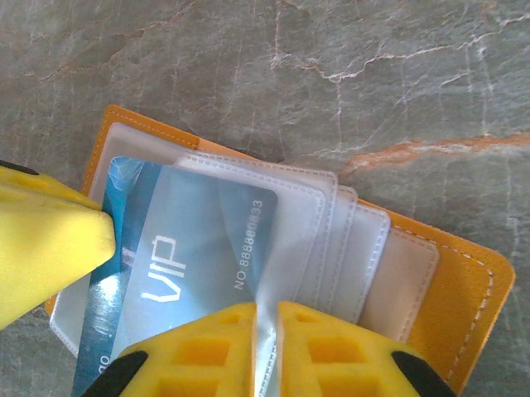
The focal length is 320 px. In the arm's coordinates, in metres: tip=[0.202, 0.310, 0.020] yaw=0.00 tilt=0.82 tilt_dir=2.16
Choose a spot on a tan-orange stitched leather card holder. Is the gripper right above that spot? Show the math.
Tan-orange stitched leather card holder: pixel (464, 281)
Going straight down, the gripper lands at: (269, 317)
Gap right in the picture ≈ 0.049 m
Gap up in the picture ≈ 0.011 m
Picture right, in the arm's axes = (cos(yaw), sin(yaw)) = (cos(0.00), sin(0.00)) = (1.000, 0.000)
Picture up, in the arm's axes = (-sin(yaw), cos(yaw)) = (0.000, 1.000)
Move = gap right × picture right + gap up × picture up = 0.049 × (1.000, 0.000) + 0.011 × (0.000, 1.000) = (0.049, 0.011) m
New position = tip + move = (0.202, 0.310) + (0.049, 0.011) = (0.251, 0.321) m
Distance to move = √(0.049² + 0.011²) = 0.050 m
Lined up (within 0.02 m)? 0.050 ≥ 0.02, so no
